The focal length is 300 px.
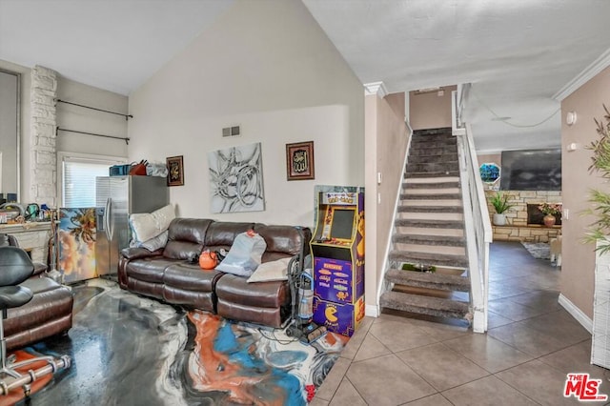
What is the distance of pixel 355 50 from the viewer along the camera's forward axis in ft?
7.83

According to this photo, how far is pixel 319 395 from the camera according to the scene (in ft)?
6.61

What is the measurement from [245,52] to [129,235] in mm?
3337

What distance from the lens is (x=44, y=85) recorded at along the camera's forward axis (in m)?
4.54

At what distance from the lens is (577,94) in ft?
10.4

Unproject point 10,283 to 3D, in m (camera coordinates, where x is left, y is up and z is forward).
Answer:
(1.98, -0.54, 2.04)

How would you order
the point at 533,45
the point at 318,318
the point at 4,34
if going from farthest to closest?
the point at 4,34 → the point at 318,318 → the point at 533,45

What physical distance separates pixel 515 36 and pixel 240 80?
349 centimetres

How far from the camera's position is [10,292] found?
6.66ft

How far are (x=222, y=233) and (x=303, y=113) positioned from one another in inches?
77.7

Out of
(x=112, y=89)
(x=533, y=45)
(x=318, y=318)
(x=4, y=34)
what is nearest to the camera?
(x=533, y=45)

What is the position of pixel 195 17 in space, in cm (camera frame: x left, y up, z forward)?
(165, 281, 459)

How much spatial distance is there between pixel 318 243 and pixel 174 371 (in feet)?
5.31

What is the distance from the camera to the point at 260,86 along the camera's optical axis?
4.38m

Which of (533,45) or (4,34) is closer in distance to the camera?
(533,45)

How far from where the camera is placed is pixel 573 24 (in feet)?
6.66

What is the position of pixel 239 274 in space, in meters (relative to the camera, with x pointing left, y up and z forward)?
(0.72, -0.80, 3.36)

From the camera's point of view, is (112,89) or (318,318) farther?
(112,89)

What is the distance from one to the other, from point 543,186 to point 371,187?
7.24 meters

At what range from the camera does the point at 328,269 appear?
3027 mm

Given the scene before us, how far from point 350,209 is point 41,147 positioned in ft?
15.4

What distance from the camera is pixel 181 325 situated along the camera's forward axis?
3150 millimetres

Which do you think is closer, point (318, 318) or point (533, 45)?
point (533, 45)
